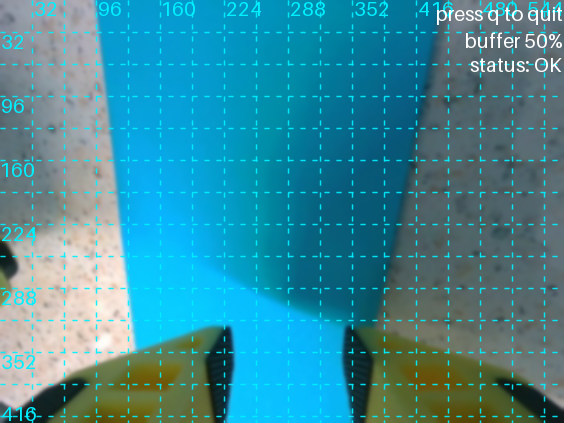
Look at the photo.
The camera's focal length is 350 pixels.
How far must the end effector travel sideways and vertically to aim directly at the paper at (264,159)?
The move is 7 millimetres to the left and 44 millimetres up.

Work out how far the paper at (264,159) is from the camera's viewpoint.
About 96 millimetres from the camera.

